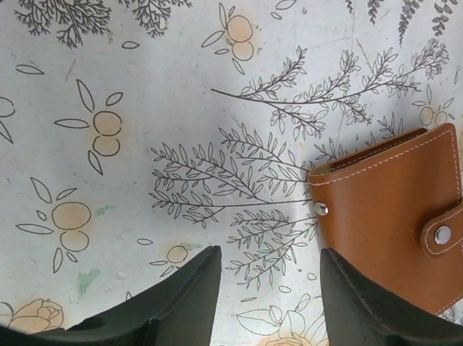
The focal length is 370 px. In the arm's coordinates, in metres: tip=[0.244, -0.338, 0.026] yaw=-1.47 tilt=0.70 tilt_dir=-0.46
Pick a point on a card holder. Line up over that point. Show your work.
Card holder: at (388, 201)
Going straight down, the gripper lands at: (252, 238)
Offset right in the picture ~ 0.060 m
Offset up in the picture ~ 0.016 m
Picture right, in the arm's axes = (cos(yaw), sin(yaw)) = (cos(-1.47), sin(-1.47)) = (0.101, -0.995)
Picture up, in the arm's axes = (-sin(yaw), cos(yaw)) = (0.995, 0.101)
Move = offset right * picture right + offset up * picture up = 0.060 * (0.101, -0.995) + 0.016 * (0.995, 0.101) = (0.022, -0.058) m
Target = tip + move = (0.244, -0.338) + (0.022, -0.058) = (0.266, -0.396) m
Distance to move = sqrt(0.022**2 + (-0.058)**2) = 0.062 m
Lined up already (within 0.02 m)? 0.062 >= 0.02, so no
